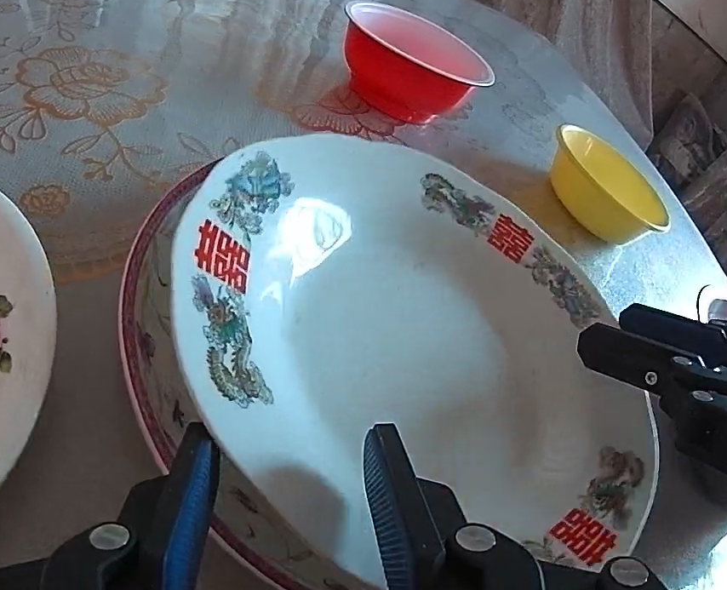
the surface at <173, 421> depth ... 11.5cm
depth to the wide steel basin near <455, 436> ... wide steel basin not found
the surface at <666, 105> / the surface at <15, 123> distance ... 292.0cm
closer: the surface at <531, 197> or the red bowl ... the red bowl
